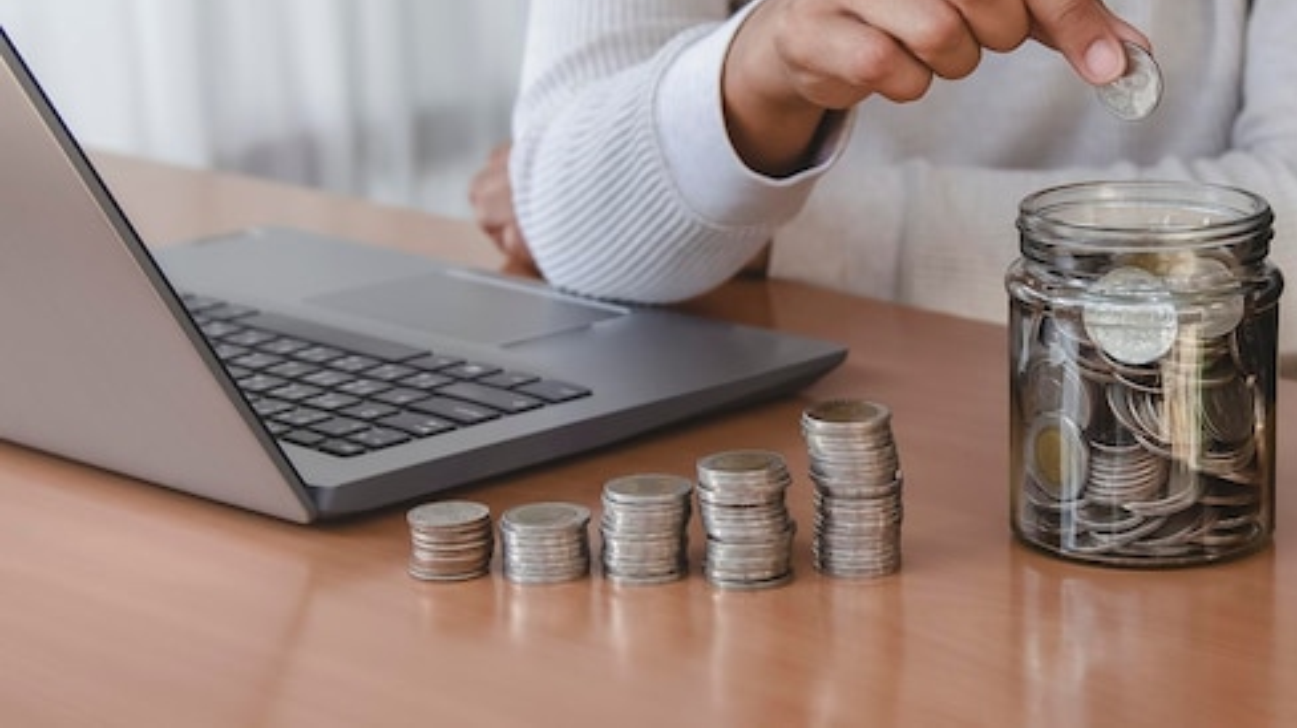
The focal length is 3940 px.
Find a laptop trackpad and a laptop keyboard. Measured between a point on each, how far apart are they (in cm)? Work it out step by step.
Laptop trackpad: at (469, 306), depth ≈ 119.3 cm
Laptop keyboard: at (360, 381), depth ≈ 108.5 cm
Difference across the image ≈ 2.6 cm
Depth difference = 119.3 − 108.5 = 10.8 cm
Total distance = √(difference across the image² + depth difference²) = √(2.6² + 10.8²) = 11.1 cm
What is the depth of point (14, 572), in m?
0.974
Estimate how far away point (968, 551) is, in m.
0.973
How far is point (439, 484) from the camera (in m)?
1.015
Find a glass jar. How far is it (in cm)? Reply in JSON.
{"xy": [1144, 373], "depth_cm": 94.3}
